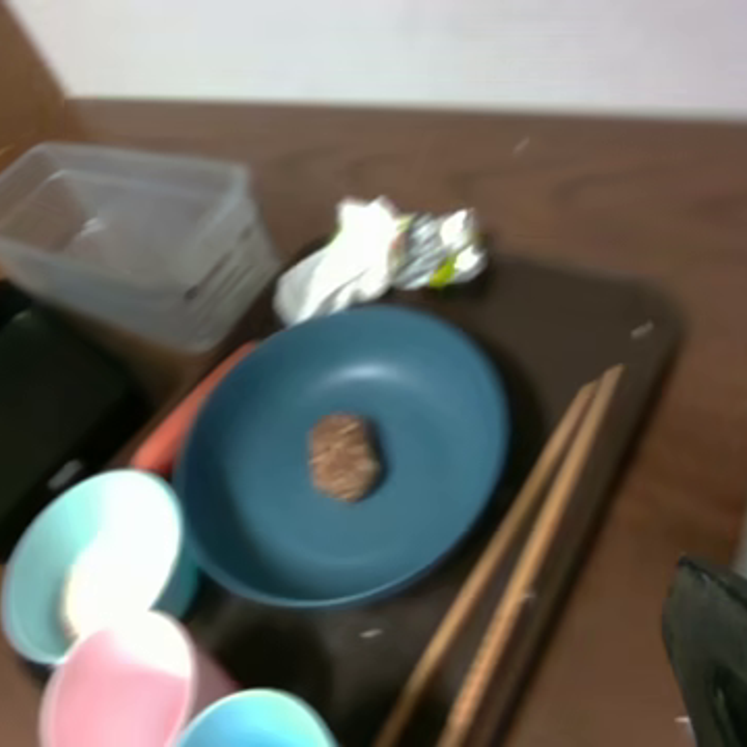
Someone directly in front of the camera, looking back at it, wants to face the pink cup. Should they turn right or left?
right
If I poke the pink cup on its left side, will it slide toward the centre of the photo?
yes
